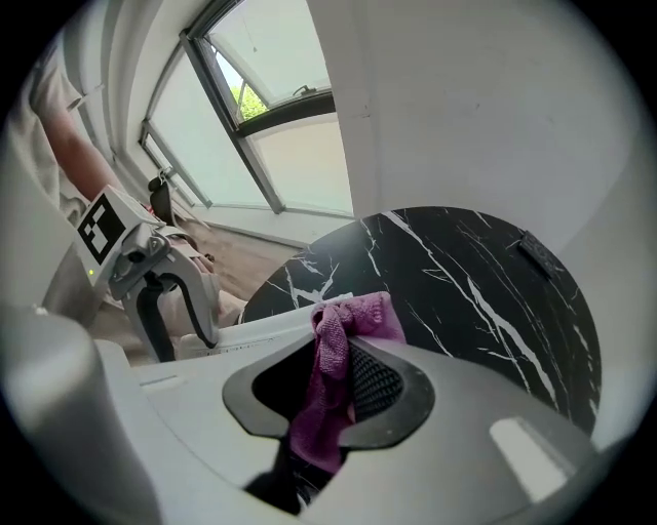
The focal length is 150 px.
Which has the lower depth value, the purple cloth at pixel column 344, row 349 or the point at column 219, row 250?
It looks like the purple cloth at pixel column 344, row 349 is nearer.

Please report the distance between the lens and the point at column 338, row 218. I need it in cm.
Close to 127.7 cm.

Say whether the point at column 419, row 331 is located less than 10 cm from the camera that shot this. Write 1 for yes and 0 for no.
0

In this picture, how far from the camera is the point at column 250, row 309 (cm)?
Maybe 26.1 cm.

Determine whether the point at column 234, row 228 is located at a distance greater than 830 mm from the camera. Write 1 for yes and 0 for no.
1

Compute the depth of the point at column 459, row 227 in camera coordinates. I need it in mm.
Approximately 253 mm.

